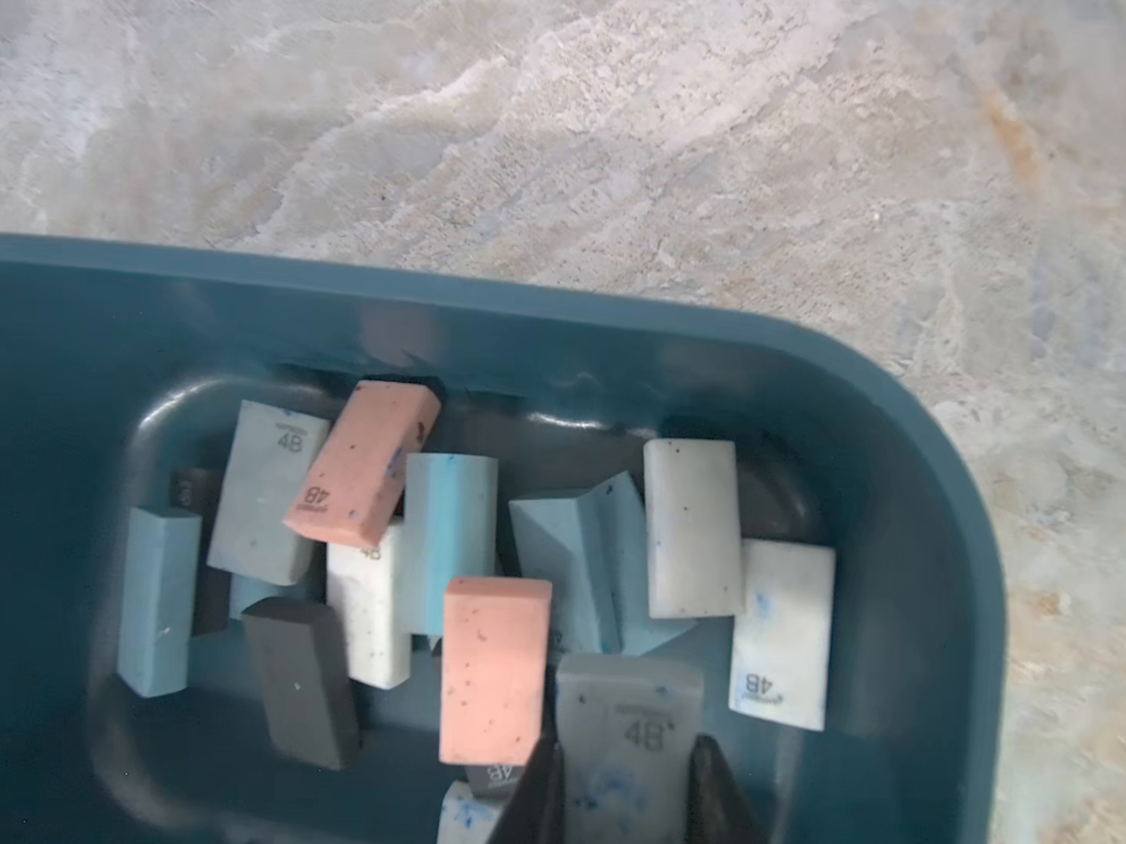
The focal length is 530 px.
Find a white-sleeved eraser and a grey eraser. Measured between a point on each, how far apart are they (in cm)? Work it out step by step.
White-sleeved eraser: at (783, 624), depth: about 14.0 cm
Grey eraser: at (295, 640), depth: about 14.0 cm
Difference in the image plane: about 12.9 cm
Depth difference = 14.0 - 14.0 = 0.0 cm
Distance = sqrt(difference in the image plane^2 + depth difference^2) = sqrt(12.9^2 + 0.0^2) = 12.9 cm
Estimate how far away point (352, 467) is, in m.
0.14
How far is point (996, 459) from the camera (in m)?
0.15
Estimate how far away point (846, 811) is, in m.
0.13
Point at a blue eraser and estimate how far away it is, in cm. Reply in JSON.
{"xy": [159, 532], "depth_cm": 13.8}
